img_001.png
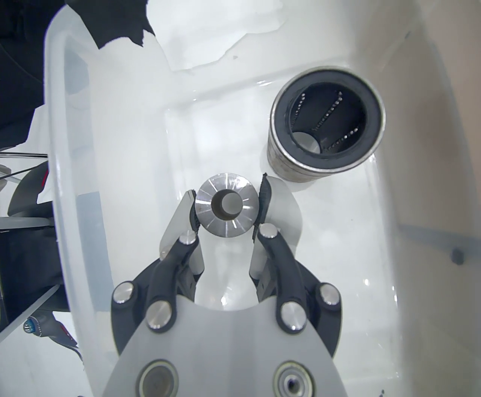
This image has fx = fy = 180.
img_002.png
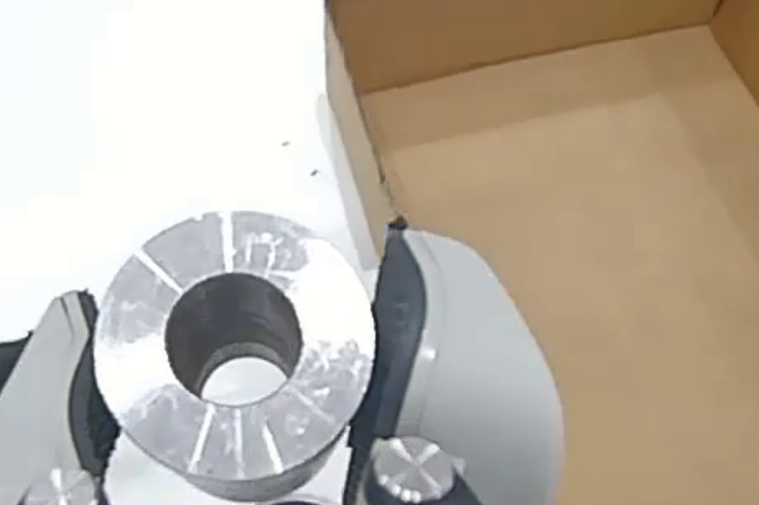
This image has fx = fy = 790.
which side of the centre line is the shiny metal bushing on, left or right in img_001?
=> right
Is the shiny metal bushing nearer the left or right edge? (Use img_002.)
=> left
